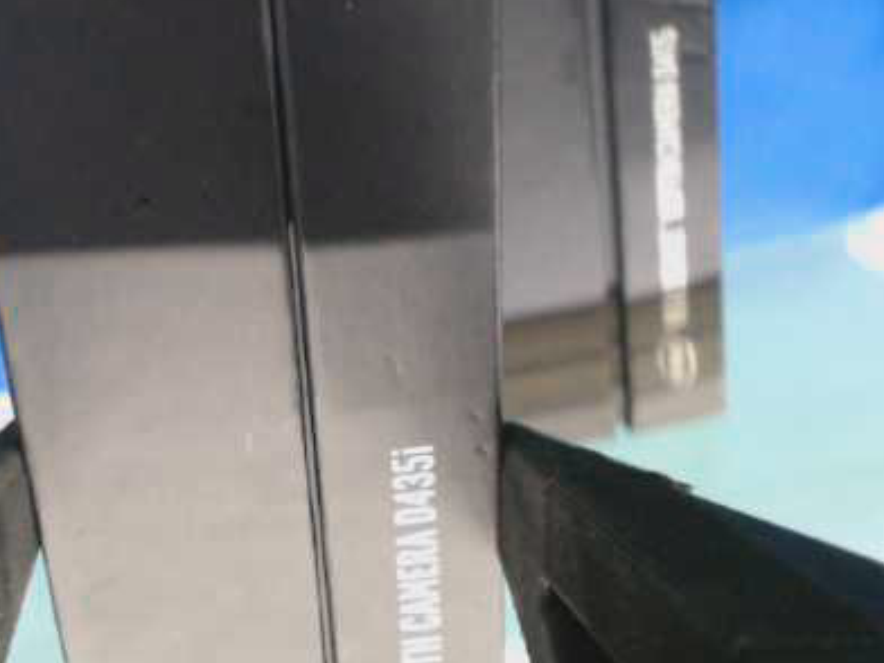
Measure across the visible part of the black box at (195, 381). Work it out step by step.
Real size ≈ 2.9 cm
Opposite edges: (16, 397), (297, 372)
Apparent size = √((297 − 16)² + (397 − 372)²) = 282 px
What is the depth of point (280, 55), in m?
0.132
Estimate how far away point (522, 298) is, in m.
0.282
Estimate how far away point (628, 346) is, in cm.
28.8
